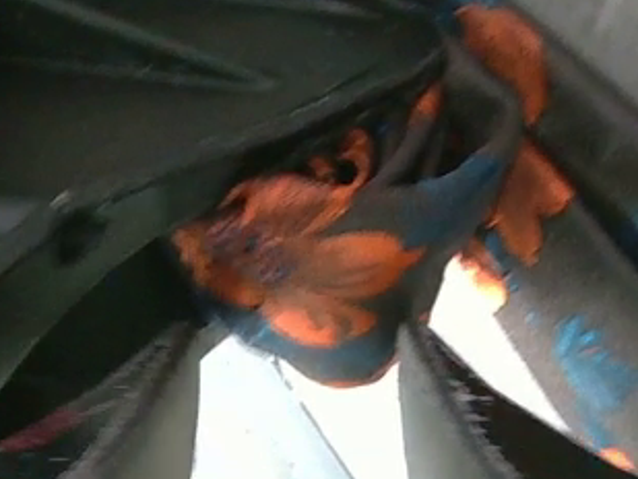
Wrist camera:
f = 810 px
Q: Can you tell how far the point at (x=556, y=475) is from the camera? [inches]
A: 3.2 in.
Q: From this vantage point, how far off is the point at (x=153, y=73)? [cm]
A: 12.8 cm.
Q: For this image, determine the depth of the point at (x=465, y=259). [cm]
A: 17.7 cm.
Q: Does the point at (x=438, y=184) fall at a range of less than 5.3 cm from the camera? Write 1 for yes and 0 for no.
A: 0
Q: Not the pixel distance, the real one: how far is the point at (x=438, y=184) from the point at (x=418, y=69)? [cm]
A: 2.4 cm.
